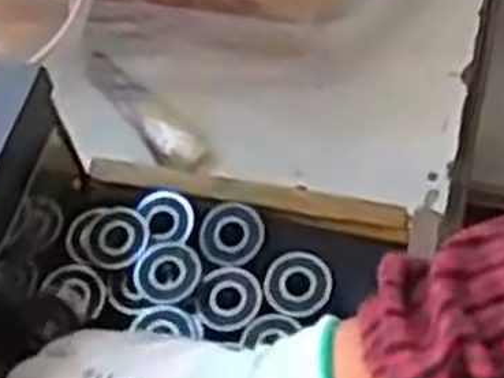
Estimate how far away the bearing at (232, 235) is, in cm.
52.9
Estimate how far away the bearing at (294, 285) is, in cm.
51.3
